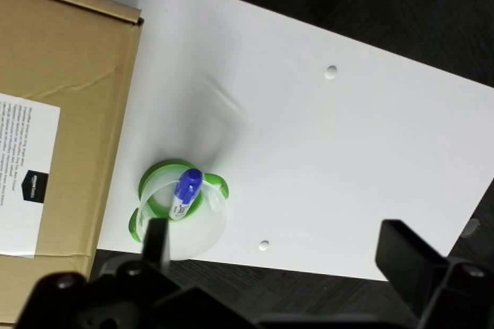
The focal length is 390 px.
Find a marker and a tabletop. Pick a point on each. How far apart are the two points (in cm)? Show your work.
Marker: pixel (185, 195), depth ≈ 34.4 cm
Tabletop: pixel (337, 158), depth ≈ 47.3 cm
Difference in the image plane ≈ 18.4 cm
Depth difference = 47.3 - 34.4 = 12.9 cm
Distance = √(difference in the image plane² + depth difference²) = √(18.4² + 12.9²) = 22.5 cm
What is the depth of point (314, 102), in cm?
43.5
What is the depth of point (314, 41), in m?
0.406
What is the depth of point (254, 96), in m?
0.417
